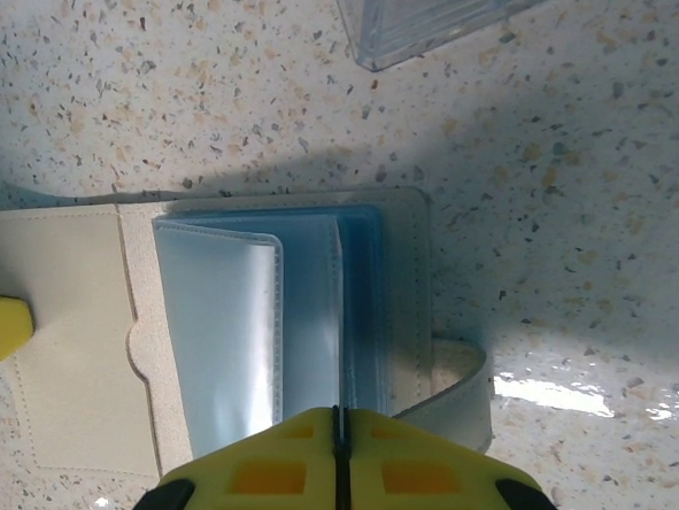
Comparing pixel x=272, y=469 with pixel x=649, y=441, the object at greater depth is pixel x=649, y=441.
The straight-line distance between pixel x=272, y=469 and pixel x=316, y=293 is 54mm.
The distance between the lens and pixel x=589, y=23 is 96mm.
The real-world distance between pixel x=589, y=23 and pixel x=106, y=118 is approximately 139mm.
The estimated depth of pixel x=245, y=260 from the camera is 119mm.
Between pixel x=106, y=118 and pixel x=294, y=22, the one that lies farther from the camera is pixel x=106, y=118.
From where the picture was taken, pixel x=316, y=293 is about 118mm away.
